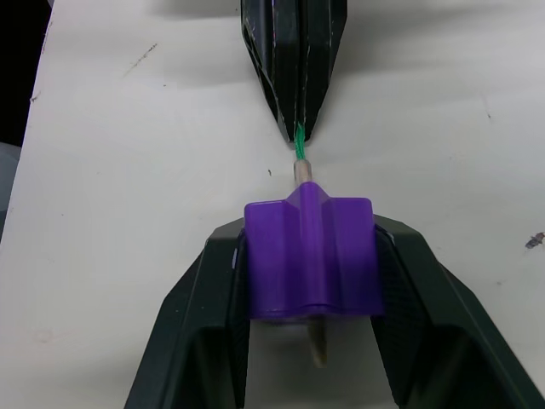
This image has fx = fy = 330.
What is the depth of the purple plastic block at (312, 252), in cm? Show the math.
Real size ≈ 3.0 cm
Edges: (309, 181), (316, 313)
Size in the image = √((316 - 309)² + (313 - 181)²) = 132 px
Depth = focal length × real size / size in the image = 330 × 3.0 / 132 = 7.5 cm
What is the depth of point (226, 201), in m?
0.111
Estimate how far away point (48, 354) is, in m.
0.093
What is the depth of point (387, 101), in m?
0.128
